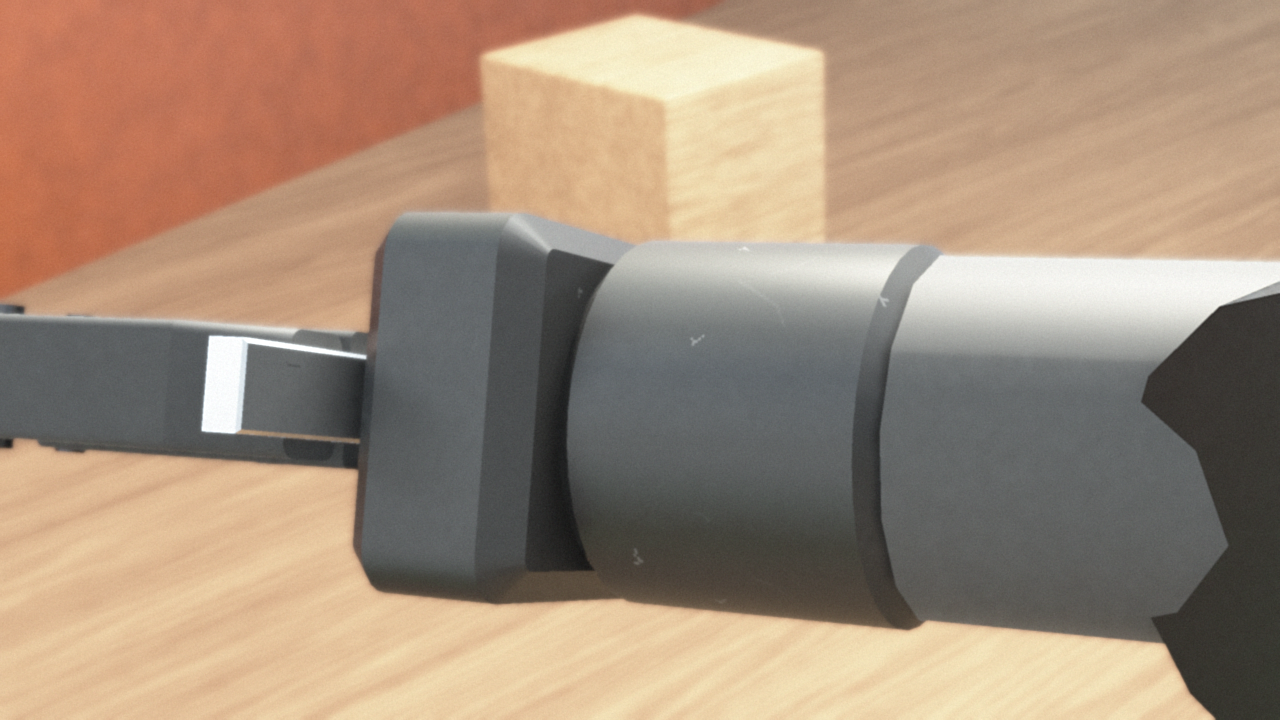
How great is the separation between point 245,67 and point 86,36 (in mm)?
395

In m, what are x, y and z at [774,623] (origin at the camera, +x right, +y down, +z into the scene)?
(0.152, 0.298, 2.421)

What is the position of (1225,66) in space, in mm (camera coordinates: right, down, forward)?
(1252, -628, 4582)

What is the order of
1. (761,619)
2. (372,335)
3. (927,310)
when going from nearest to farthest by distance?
(927,310), (372,335), (761,619)

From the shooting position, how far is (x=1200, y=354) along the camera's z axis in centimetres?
23.7

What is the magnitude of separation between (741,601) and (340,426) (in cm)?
5.7

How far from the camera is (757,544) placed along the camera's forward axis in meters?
0.27

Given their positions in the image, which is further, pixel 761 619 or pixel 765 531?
pixel 761 619

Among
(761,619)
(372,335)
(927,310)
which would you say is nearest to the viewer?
(927,310)

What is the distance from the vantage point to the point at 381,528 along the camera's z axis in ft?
0.91

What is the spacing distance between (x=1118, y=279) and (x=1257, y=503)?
0.04 meters

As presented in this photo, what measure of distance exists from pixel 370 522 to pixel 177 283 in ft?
11.04

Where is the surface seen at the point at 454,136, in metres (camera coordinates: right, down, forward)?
(-0.373, -0.450, 4.312)

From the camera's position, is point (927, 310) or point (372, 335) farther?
point (372, 335)

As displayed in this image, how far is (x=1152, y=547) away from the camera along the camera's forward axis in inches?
9.68

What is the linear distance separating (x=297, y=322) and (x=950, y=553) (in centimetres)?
316.4

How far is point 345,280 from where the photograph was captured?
354.1cm

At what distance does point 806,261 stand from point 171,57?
3.62m

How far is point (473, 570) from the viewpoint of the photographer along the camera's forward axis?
0.891 feet

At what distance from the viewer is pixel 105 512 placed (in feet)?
9.04

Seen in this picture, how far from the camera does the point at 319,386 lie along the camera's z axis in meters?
0.28

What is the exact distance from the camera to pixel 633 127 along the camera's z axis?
3104 mm
